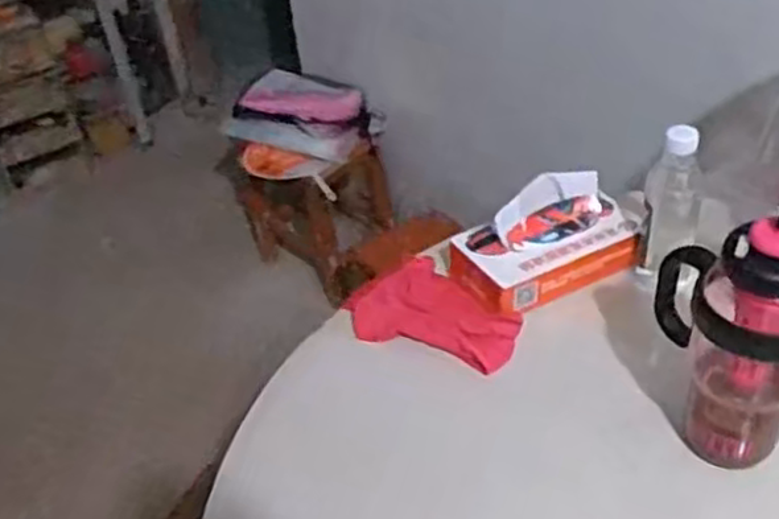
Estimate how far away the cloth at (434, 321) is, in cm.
95.5
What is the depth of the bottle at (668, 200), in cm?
94.7
